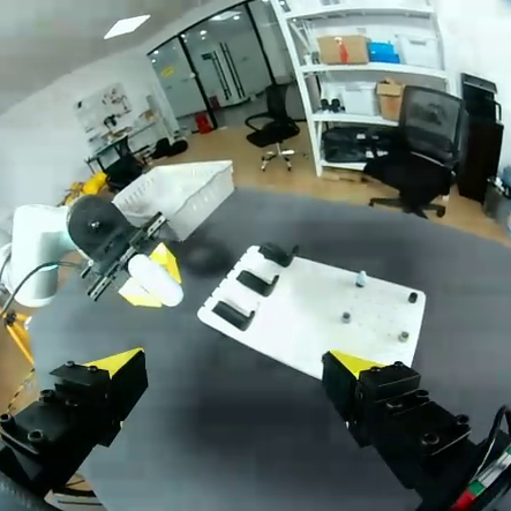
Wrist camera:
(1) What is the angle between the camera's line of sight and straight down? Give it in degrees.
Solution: 48 deg.
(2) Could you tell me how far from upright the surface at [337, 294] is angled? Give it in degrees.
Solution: 90 deg.
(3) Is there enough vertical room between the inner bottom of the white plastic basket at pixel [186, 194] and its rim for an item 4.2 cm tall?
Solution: Yep.
